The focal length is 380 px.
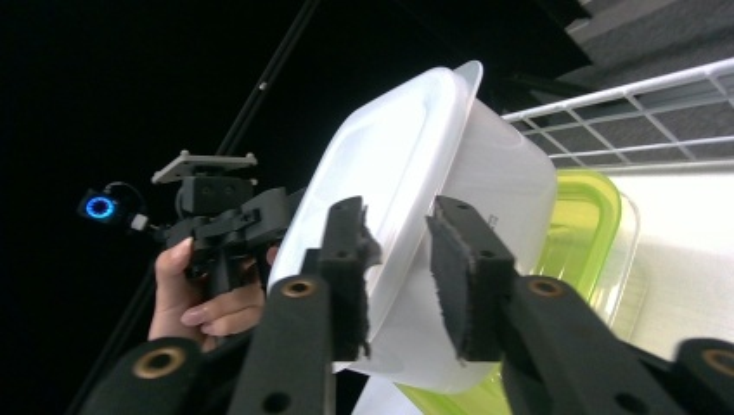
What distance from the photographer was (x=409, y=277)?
10.1 cm

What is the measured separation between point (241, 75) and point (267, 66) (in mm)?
81

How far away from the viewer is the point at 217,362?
0.06 meters

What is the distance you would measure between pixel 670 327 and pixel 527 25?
1577mm

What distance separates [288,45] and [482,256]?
46.53 inches

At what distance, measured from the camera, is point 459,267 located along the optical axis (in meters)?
0.07

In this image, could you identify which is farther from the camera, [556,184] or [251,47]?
[251,47]

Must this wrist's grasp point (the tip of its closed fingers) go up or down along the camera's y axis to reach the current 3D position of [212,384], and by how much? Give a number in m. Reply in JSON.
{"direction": "down", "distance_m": 0.022}

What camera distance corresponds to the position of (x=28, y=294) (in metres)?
0.94

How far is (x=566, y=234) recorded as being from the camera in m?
0.14

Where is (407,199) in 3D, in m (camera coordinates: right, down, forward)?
(0.011, -0.002, 0.102)

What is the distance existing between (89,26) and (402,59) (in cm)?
89.8

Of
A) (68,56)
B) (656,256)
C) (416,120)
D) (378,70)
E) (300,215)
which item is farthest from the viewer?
(378,70)

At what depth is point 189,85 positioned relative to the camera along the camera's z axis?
103.9 cm

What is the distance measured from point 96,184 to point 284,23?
2.265 feet

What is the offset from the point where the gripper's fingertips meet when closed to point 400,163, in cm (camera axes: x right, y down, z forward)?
(0.2, -2.0, 0.8)

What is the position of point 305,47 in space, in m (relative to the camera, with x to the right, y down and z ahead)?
(-0.186, -0.487, 1.145)

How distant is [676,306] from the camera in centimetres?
14.2

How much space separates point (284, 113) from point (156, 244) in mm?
522

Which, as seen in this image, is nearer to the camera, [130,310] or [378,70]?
[130,310]

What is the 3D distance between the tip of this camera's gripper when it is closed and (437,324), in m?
0.03

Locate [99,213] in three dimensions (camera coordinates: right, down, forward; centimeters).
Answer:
(-67.5, 1.7, 94.4)

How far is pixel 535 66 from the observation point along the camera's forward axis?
1.50 meters

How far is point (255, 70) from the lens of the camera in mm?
1101

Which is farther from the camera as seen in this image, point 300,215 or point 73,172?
point 73,172

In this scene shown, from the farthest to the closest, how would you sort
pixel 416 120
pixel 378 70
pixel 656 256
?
1. pixel 378 70
2. pixel 656 256
3. pixel 416 120

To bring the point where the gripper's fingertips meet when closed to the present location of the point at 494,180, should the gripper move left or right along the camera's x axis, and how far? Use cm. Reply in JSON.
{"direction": "right", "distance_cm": 3.4}
